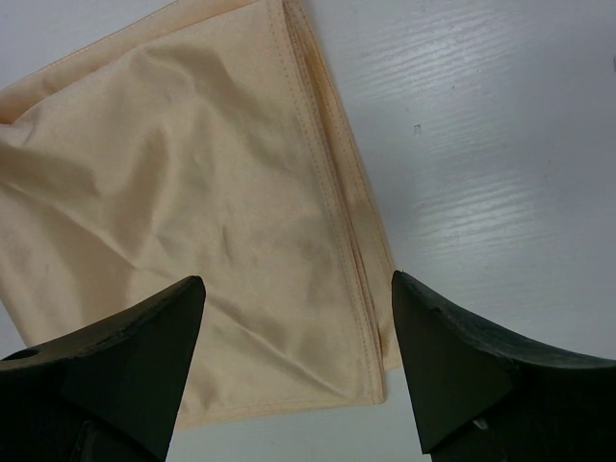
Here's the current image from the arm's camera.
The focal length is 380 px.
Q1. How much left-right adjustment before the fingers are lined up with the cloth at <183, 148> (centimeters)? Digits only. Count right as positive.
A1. -6.6

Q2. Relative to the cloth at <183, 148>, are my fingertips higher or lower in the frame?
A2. lower

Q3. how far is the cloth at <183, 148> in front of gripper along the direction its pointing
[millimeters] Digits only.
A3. 95

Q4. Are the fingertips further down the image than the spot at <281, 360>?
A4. no

